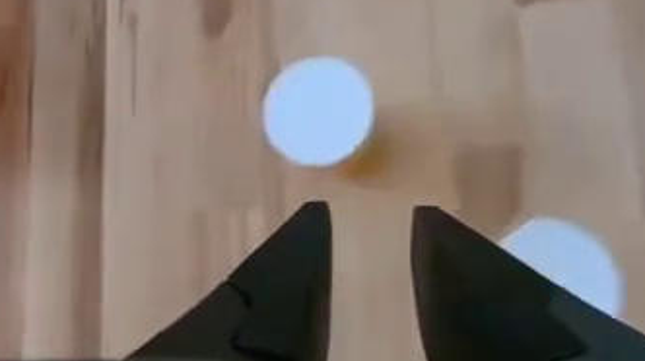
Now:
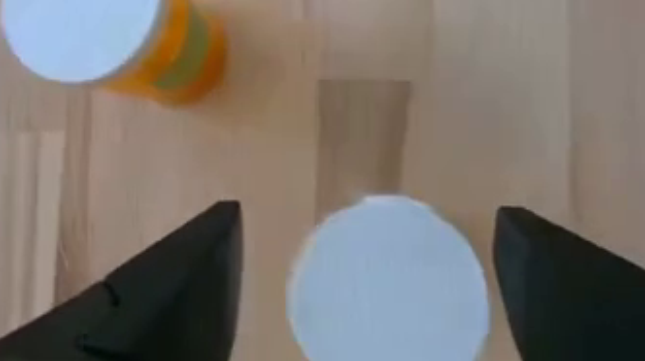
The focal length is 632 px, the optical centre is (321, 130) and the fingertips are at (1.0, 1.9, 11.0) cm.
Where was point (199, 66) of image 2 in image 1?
[367, 148]
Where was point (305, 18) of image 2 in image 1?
[437, 108]
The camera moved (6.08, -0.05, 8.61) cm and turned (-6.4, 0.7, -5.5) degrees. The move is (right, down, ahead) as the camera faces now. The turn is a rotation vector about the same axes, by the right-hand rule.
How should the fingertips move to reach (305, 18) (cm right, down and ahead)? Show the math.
Match in image 1: (437, 108)
Lens distortion: small
Corrected for the turn = (437, 108) rotated by (6.4, -0.7, 5.5) degrees = (435, 48)
Parallax in x = 435 - 305 = 130 px
Pixels from centre = 435 - 321 = 114 px
Depth = (focal length * move right - pixels from centre * move ahead) / parallax = (632 * 6.08 - 114 * 8.61) / 130 = (3842.56 - 981.54) / 130 = 2861.02 / 130 = 22.0 cm
Right of the camera = (x - centre x) * depth / focal length = (305 - 321) * 22.0 / 632 = -0.6 cm
Down from the camera = (y - centre y) * depth / focal length = (18 - 130) * 22.0 / 632 = -3.9 cm
From the fingertips = (right, down, depth) - fingertips = (-0.6, -3.9, 22.0) - (1.0, 1.9, 11.0) = (-1.6, -5.8, 11.0) cm
Would closing now pinch that exact spot? no
